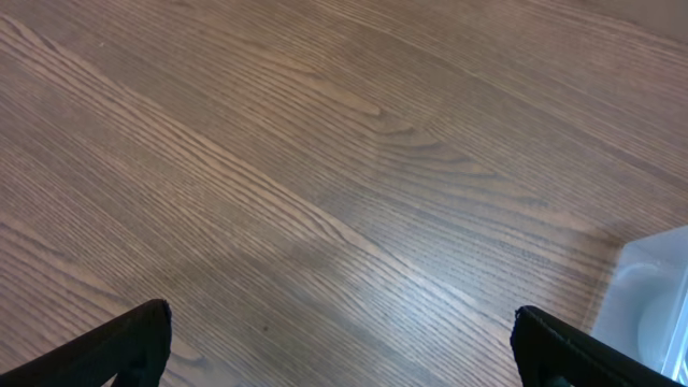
[request] What's farther from the viewpoint: the surface at (555, 343) or the surface at (499, 307)?
A. the surface at (555, 343)
B. the surface at (499, 307)
[reply] B
[request] What's the z-distance of the surface at (428, 142) from the camera?
A. 11.2cm
B. 35.1cm
C. 62.0cm
D. 19.8cm
[reply] B
[request] What is the depth value of the surface at (462, 240)?
A. 32.3cm
B. 22.1cm
[reply] A
[request] What's the camera's distance to the surface at (593, 95)?
A. 36.9cm
B. 18.9cm
[reply] A
[request] Estimate the camera's range to the surface at (488, 203).
A. 21.8cm
B. 50.8cm
C. 33.3cm
D. 77.4cm
[reply] C
[request] Is the surface at (352, 92) in excess of 90cm from the lens?
A. Yes
B. No
[reply] B
